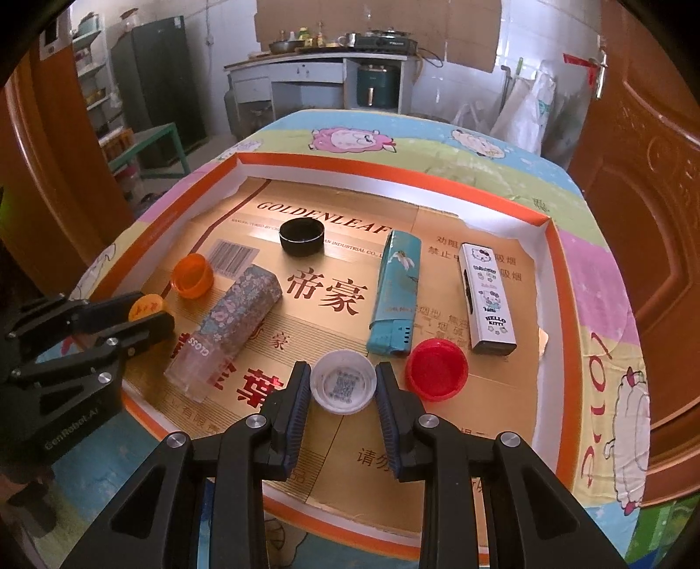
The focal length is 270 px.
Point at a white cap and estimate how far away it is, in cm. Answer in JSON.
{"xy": [344, 387], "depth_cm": 12.2}
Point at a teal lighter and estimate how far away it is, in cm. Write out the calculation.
Pixel: (393, 290)
Endpoints: (376, 290), (417, 297)
Size in the image = sqrt((417 - 376)^2 + (297 - 290)^2) = 42 px
Actual size: about 2.2 cm
Depth = focal length * actual size / size in the image = 270 * 2.2 / 42 = 14.1 cm
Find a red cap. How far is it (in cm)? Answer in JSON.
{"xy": [436, 369], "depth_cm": 12.2}
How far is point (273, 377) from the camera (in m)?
0.131
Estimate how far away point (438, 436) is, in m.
0.067
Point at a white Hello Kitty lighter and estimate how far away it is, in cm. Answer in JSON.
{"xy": [486, 299], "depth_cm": 14.1}
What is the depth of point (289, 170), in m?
0.230
